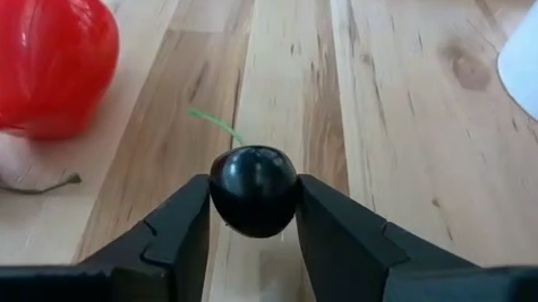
The dark cherry at (253, 191): how wide, in mm? Roughly is fine.
Answer: 23
Please tell me the depth of the dark cherry at (253, 191) as seen from the camera. Use mm. Roughly is fine.
Answer: 94
